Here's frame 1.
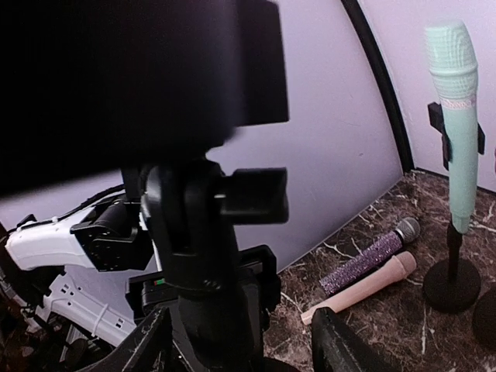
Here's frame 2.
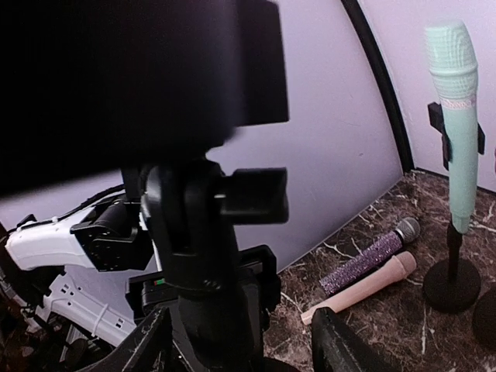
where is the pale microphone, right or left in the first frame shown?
Right.

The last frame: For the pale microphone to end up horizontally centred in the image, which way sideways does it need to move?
Left.

